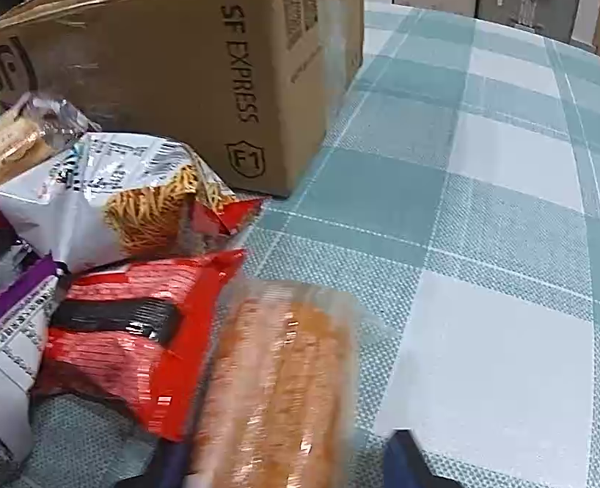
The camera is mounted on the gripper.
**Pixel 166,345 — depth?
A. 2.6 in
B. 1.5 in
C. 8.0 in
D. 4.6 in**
D

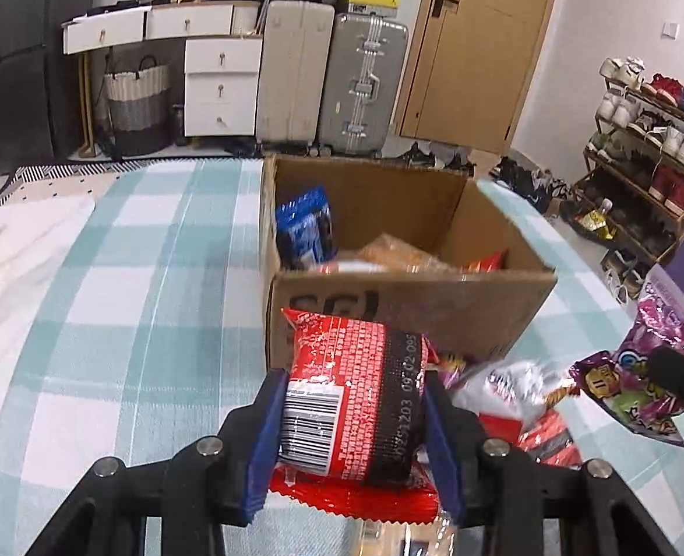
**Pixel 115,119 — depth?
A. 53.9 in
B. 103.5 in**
A

